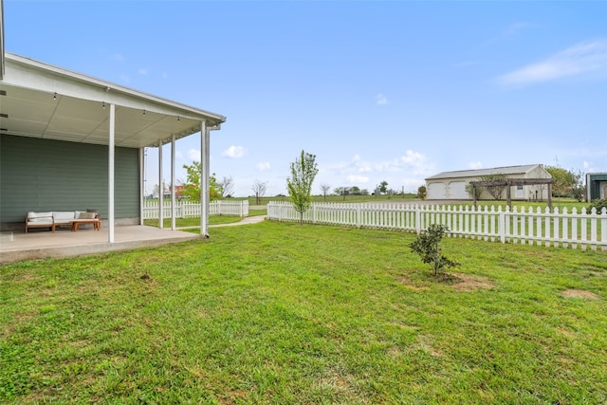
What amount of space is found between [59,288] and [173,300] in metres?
1.95

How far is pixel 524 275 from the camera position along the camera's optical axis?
4652 millimetres

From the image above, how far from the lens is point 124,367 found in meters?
2.28

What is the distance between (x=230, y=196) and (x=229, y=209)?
20327 mm

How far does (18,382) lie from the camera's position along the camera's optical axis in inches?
82.8

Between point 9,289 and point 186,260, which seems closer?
point 9,289

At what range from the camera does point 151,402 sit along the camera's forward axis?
1.89 meters

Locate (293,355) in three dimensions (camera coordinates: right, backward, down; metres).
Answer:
(-0.08, -2.42, 1.29)

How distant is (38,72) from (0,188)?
6103mm

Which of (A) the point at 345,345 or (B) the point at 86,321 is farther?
(B) the point at 86,321

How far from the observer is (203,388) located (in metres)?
2.03

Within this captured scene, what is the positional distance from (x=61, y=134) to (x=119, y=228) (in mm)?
3571

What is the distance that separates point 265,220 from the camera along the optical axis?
49.3ft

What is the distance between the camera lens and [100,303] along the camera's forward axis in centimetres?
366

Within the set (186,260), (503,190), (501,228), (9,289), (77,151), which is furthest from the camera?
(503,190)

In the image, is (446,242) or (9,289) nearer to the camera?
(9,289)

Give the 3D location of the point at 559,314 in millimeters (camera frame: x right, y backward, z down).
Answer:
(2802, -3148, 1227)

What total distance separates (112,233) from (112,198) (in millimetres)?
849

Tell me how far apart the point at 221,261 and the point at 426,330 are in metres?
4.00

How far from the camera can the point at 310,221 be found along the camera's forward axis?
13125 millimetres

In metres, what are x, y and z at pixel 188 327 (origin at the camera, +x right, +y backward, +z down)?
(-1.18, -2.93, 1.28)

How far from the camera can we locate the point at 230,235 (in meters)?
9.11

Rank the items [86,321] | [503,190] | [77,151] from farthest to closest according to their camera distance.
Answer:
[503,190] > [77,151] > [86,321]
